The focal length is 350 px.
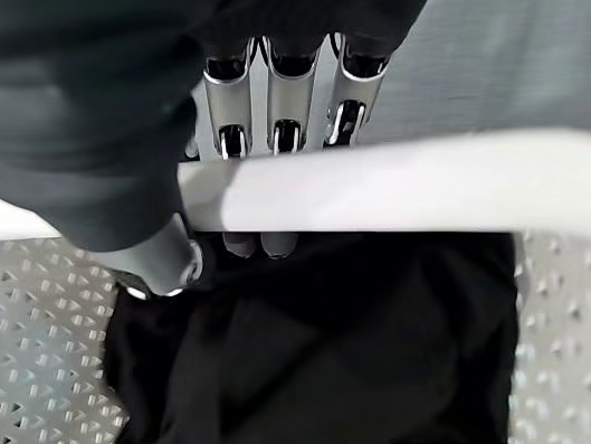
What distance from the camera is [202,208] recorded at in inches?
3.58

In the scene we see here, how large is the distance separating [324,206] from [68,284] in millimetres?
199

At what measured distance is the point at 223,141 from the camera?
141mm

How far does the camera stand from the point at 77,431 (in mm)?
211

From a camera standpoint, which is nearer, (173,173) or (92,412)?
(173,173)

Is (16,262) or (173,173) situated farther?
(16,262)

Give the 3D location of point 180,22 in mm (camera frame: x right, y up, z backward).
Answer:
(-15, 26, -45)

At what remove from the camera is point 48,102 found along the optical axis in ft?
0.124

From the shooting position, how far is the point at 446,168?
7.5 centimetres

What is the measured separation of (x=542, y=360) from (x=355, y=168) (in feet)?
0.430

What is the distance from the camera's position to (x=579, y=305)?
0.131m

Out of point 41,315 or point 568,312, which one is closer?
point 568,312

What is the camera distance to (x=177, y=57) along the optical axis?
0.049m

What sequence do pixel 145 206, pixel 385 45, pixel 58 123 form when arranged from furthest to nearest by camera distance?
pixel 385 45
pixel 145 206
pixel 58 123

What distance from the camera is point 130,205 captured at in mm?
59

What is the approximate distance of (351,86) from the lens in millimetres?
124

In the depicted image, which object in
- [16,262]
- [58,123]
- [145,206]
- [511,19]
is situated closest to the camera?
[58,123]

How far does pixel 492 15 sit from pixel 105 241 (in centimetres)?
43.8

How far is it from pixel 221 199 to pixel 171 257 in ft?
0.065

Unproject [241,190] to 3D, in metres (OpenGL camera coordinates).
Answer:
(-0.014, 0.008, -0.087)

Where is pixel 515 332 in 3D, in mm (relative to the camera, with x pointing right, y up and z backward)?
(107, -54, -187)

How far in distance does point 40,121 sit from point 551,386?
0.603 ft

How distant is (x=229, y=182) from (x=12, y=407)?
203 mm
